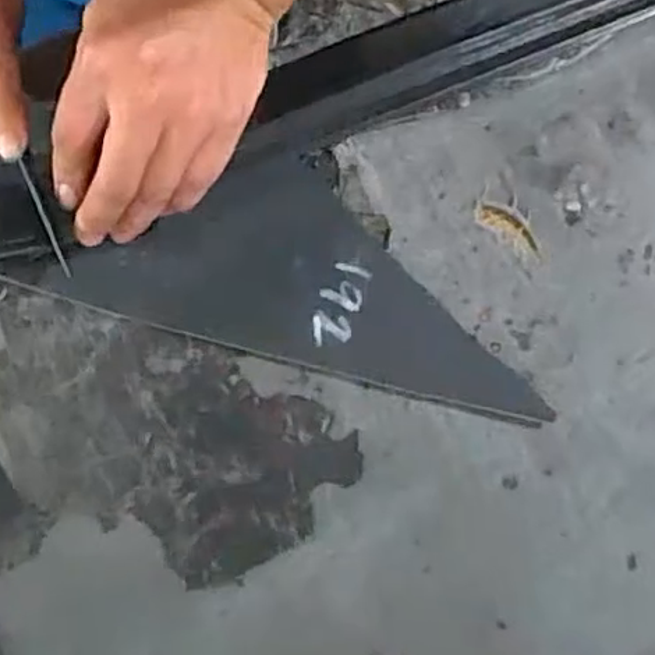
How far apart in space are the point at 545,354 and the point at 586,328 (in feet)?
0.084

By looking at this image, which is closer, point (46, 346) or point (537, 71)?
point (46, 346)

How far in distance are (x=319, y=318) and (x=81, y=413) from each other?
4.99 inches

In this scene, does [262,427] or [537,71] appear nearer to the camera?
[262,427]

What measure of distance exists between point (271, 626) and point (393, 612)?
0.058m

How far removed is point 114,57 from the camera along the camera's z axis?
1.090 feet

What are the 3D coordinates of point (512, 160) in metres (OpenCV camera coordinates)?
(0.098, -0.089, 0.443)

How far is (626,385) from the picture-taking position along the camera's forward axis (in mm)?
421

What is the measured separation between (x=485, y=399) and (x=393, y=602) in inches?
4.23

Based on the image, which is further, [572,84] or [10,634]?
[572,84]

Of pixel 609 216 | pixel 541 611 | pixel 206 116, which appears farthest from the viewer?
pixel 609 216

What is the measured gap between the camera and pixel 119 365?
1.318ft

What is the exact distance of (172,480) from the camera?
1.293ft

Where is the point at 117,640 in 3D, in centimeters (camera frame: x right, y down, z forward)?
(-9.7, 14.5, 37.6)

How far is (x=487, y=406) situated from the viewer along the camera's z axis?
1.355 feet

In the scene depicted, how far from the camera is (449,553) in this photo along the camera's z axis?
39.4cm

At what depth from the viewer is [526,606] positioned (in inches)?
15.60

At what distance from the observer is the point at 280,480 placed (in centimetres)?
40.0

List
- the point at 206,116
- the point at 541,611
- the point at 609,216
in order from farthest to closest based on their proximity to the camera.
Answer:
the point at 609,216
the point at 541,611
the point at 206,116

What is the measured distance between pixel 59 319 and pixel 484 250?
220 mm

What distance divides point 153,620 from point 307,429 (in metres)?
0.115

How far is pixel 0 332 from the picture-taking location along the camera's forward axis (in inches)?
15.80

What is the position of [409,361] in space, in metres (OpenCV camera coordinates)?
(0.040, 0.017, 0.414)
